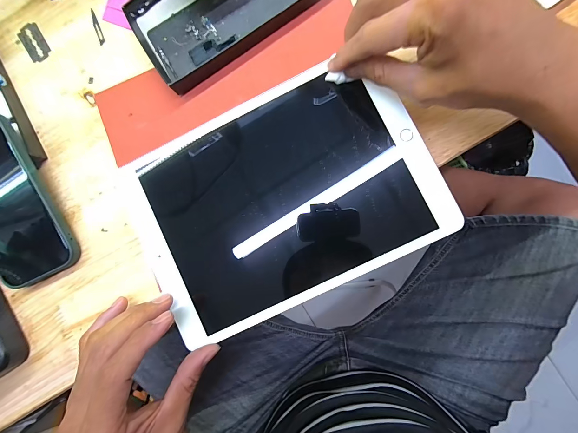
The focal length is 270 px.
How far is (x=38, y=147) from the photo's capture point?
25.3 centimetres

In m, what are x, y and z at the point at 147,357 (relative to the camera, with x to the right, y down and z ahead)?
(-0.187, 0.188, 0.353)

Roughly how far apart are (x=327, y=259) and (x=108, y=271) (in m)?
0.328

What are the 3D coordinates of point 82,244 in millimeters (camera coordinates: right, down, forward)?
(-195, 27, 250)

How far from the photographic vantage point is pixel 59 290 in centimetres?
25.1

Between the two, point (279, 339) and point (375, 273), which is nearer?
point (279, 339)

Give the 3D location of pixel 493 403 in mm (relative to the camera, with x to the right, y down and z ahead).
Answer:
(271, 248, 350)

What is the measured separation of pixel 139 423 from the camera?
183mm

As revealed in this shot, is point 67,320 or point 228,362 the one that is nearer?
point 67,320

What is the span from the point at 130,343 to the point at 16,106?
254 millimetres

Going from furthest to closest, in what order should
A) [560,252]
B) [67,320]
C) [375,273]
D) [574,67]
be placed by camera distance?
[375,273], [560,252], [67,320], [574,67]

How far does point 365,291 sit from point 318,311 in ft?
0.583

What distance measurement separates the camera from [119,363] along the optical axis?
0.547 feet

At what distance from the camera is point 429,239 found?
0.210 m

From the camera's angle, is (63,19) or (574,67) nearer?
(574,67)

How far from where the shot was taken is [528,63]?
149mm

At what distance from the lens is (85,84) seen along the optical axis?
253 mm

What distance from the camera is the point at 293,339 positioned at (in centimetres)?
42.6

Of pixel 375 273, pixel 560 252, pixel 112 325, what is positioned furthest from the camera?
pixel 375 273

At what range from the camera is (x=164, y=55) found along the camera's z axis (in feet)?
0.777

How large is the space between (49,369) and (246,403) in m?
0.236

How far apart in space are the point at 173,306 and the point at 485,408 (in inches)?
16.63

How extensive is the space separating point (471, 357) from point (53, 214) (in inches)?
19.91
